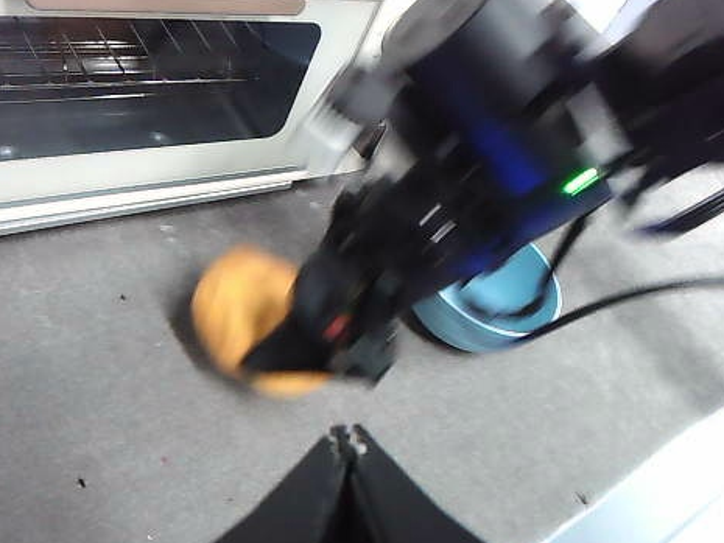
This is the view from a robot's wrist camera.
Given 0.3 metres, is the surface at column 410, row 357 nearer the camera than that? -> no
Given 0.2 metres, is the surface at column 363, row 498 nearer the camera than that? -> yes
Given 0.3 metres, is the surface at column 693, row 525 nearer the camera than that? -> no
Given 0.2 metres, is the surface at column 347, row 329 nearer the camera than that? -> no
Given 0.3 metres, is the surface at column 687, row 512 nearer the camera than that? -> no
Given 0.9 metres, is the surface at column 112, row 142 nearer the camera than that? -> yes
